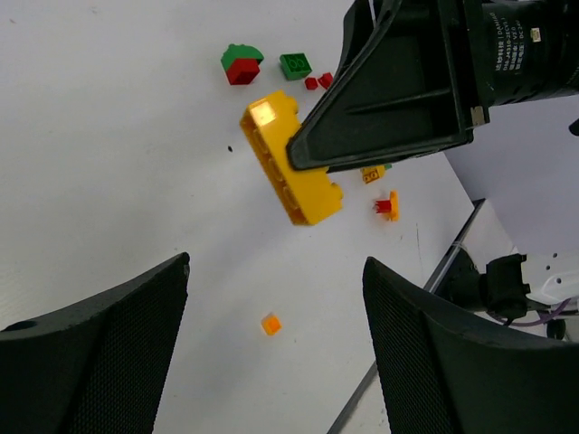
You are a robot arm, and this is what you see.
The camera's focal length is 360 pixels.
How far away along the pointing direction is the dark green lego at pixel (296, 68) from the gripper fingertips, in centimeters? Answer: 43 centimeters
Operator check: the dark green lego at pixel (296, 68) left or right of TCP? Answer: right
